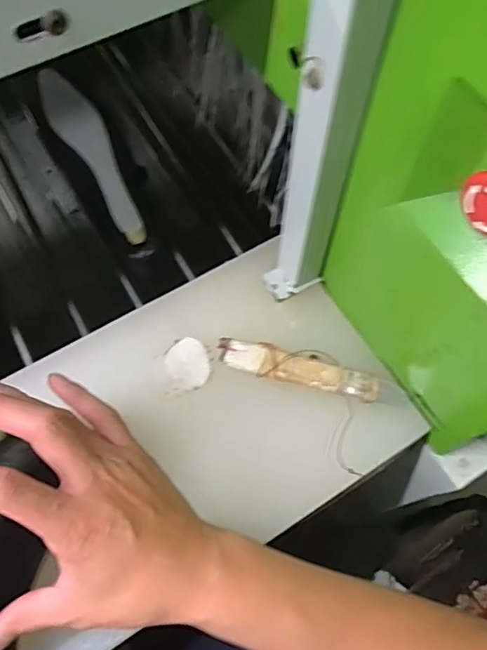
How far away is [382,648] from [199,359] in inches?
10.28

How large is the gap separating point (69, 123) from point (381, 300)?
384 millimetres

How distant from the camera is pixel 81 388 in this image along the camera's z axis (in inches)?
14.04

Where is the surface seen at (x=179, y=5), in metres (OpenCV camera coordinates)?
(-0.036, -0.183, 0.294)

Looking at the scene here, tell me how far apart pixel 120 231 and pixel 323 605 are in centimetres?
40.4

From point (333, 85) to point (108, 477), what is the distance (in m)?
0.260

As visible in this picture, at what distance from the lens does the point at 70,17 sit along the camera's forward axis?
27.1 centimetres

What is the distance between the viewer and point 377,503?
73.1cm

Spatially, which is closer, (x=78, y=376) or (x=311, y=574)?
(x=311, y=574)

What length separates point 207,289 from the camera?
1.658ft

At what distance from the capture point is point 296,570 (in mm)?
314

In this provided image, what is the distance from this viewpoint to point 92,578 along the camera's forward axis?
287 millimetres

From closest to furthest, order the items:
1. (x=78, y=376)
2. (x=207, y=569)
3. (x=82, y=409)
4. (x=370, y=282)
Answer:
(x=207, y=569), (x=82, y=409), (x=78, y=376), (x=370, y=282)

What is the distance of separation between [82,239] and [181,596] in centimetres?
68.9

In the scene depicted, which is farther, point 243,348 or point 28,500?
point 243,348

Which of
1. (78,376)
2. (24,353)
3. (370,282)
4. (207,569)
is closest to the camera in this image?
(207,569)

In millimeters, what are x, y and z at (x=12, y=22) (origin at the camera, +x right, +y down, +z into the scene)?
(-116, -152, 257)

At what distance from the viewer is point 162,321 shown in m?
0.484

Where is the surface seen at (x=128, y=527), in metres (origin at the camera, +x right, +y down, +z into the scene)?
(-0.066, 0.116, 0.293)

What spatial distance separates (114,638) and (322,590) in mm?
180

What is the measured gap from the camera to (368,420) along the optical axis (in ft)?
1.449

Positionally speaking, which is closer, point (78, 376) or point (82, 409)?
point (82, 409)

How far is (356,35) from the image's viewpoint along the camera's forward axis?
25.7 centimetres
